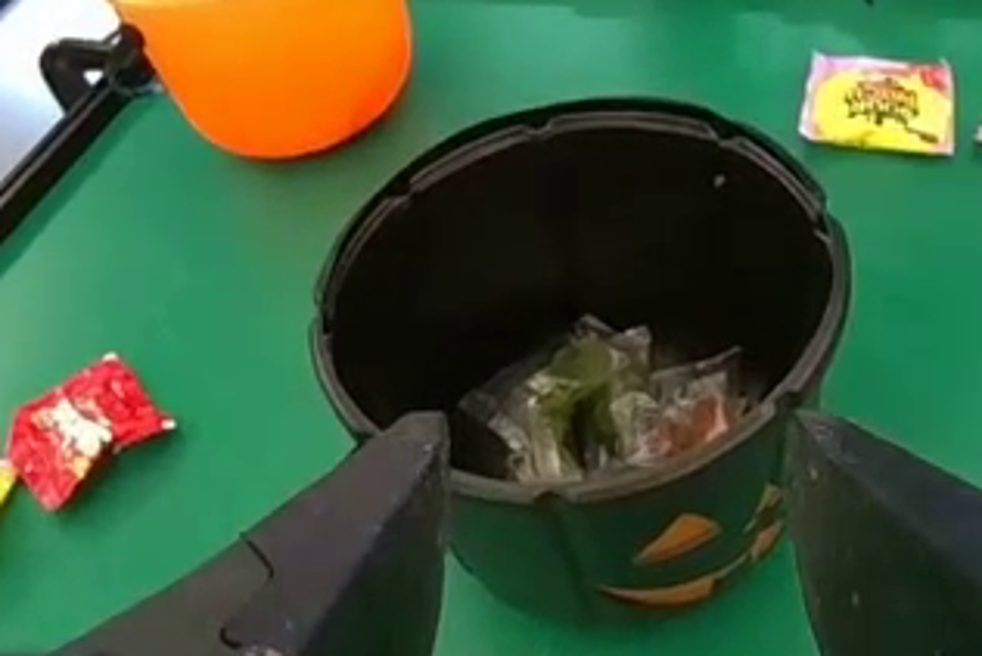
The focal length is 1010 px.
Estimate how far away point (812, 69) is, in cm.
57.2
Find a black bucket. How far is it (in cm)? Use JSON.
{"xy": [619, 212], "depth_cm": 41.4}
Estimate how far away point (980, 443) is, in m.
0.403
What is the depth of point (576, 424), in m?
0.421
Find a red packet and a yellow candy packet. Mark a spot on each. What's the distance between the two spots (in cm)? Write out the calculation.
Red packet: pixel (94, 415), depth ~ 49.8 cm
Yellow candy packet: pixel (874, 97), depth ~ 54.5 cm
Difference across the image ~ 43.8 cm
Depth difference = 54.5 - 49.8 = 4.7 cm
Total distance = sqrt(difference across the image**2 + depth difference**2) = sqrt(43.8**2 + 4.7**2) = 44.1 cm
